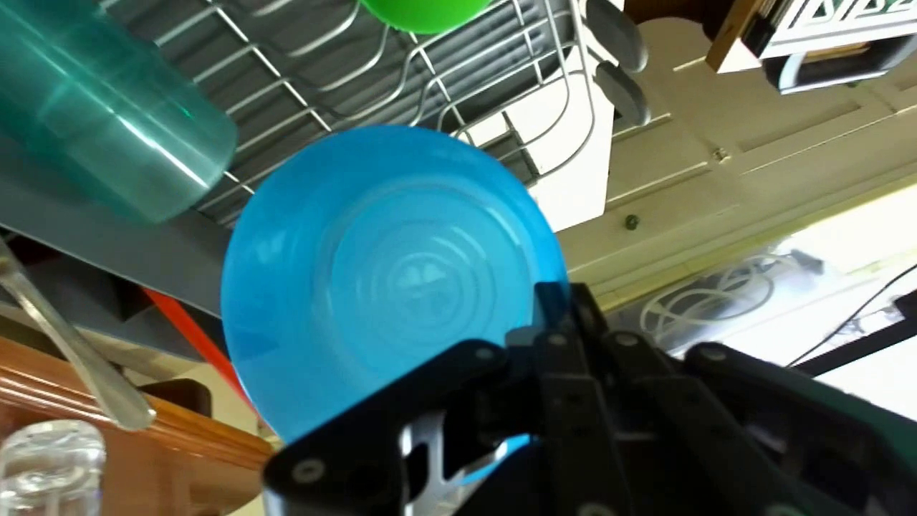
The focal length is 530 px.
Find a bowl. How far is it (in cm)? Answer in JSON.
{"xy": [401, 273], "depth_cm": 18.9}
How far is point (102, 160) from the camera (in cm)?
28.8
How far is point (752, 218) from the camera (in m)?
1.068
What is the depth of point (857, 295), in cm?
96.7
